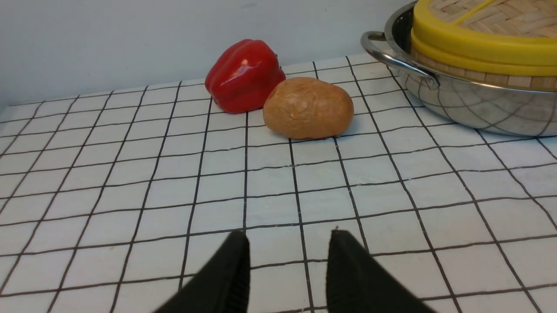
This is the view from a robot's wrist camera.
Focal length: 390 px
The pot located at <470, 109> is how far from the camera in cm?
roughly 35.7 cm
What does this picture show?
It shows a white tiled surface with a red pepper-like object, a brown potato-like object and a metal pan holding something yellow, seen from above a pair of dark gripper fingers.
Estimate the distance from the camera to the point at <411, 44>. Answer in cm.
roughly 40.5 cm
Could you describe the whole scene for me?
A red object that looks like a bell pepper and a brown, potato-like object sit near the back of a white tiled surface with dark grout lines. At the upper right is a round metal pan or bowl with a yellow, woven-looking item in it. Two dark gripper fingers reach in from the bottom edge.
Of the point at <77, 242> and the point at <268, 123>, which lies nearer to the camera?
the point at <77, 242>
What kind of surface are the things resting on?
A white tiled surface
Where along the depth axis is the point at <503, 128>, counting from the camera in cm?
roughly 36.0 cm
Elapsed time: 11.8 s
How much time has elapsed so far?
So far, 11.8 seconds have elapsed.
